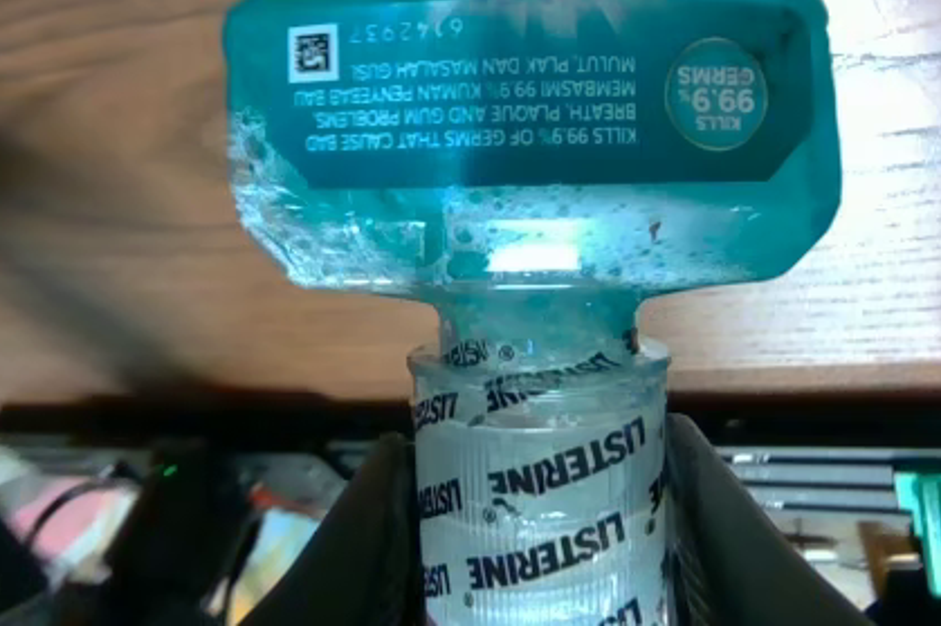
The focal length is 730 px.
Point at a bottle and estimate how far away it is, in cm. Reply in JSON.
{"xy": [535, 124], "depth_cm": 6.6}
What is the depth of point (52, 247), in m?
0.33
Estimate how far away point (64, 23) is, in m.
0.23
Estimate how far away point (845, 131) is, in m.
0.19
